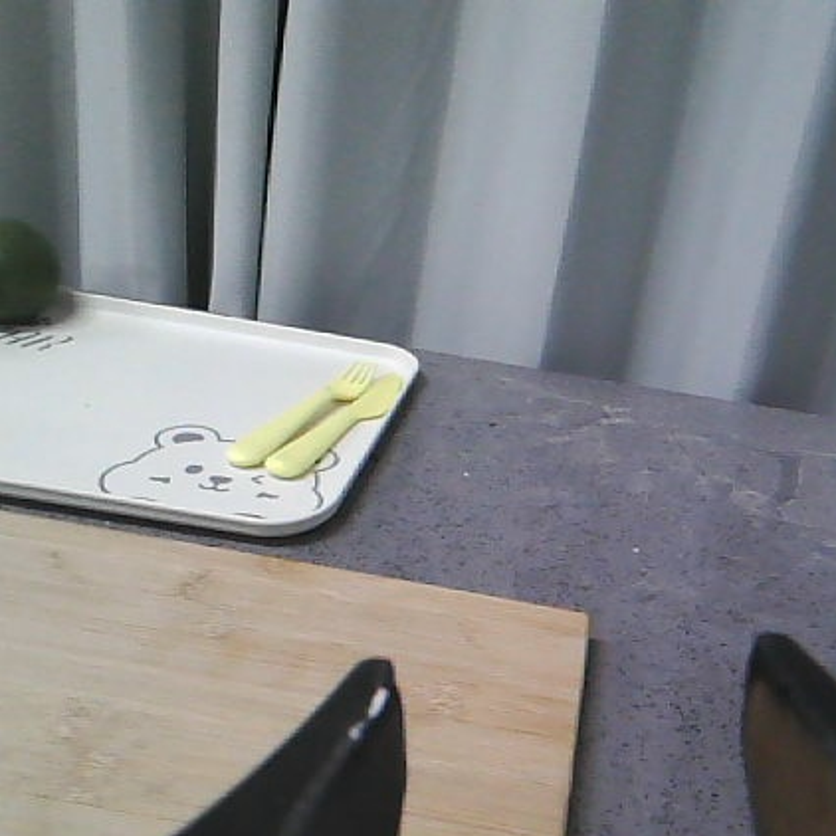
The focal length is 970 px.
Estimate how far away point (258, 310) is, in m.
0.767
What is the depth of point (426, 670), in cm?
39.5
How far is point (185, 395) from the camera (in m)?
0.620
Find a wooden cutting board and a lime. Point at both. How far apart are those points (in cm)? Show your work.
Wooden cutting board: pixel (121, 672), depth: about 37.2 cm
Lime: pixel (2, 266), depth: about 64.2 cm
Gap in the image plane: about 28.5 cm
Depth gap = 64.2 - 37.2 = 27.0 cm
Straight-line distance = sqrt(gap in the image plane^2 + depth gap^2) = sqrt(28.5^2 + 27.0^2) = 39.3 cm
